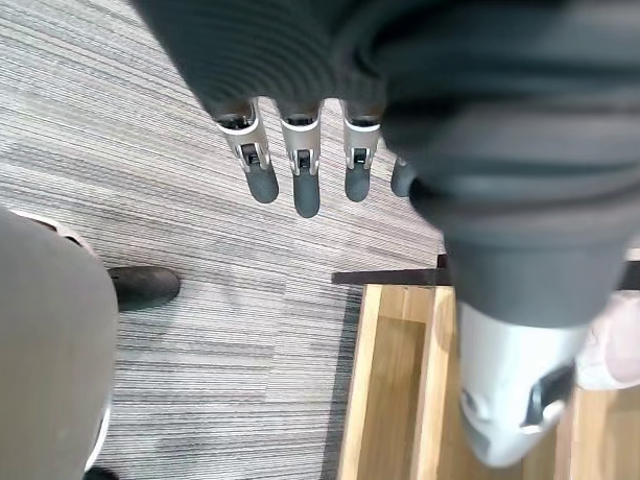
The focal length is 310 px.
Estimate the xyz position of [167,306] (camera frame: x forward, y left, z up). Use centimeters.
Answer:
(52.7, 25.1, -11.0)

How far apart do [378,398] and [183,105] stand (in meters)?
0.62

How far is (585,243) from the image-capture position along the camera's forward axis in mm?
53

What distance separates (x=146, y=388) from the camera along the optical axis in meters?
0.51

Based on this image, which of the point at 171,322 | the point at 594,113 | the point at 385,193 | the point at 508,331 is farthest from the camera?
the point at 385,193

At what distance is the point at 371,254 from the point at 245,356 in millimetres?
339

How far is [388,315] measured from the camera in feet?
1.91

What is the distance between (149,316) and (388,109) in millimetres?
556

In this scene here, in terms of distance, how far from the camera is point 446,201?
60 millimetres

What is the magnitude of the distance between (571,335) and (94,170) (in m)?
0.60

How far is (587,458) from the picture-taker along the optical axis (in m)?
0.25

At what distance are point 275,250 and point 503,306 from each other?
1.848 feet

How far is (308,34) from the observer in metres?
0.06

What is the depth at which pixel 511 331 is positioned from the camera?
6.5 centimetres

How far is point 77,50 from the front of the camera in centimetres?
49.7

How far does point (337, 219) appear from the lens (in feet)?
2.23

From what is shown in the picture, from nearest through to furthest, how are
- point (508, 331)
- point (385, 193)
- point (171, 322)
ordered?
point (508, 331) → point (171, 322) → point (385, 193)

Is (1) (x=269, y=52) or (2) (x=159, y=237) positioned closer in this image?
(1) (x=269, y=52)

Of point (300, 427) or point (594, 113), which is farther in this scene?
point (300, 427)

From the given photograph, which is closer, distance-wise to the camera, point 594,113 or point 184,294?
point 594,113

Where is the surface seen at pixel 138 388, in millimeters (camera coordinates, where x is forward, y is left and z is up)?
(501, 286, -235)

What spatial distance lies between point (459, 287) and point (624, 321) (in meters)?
0.27

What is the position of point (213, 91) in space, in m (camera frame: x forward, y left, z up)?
(0.086, 0.028, 0.039)
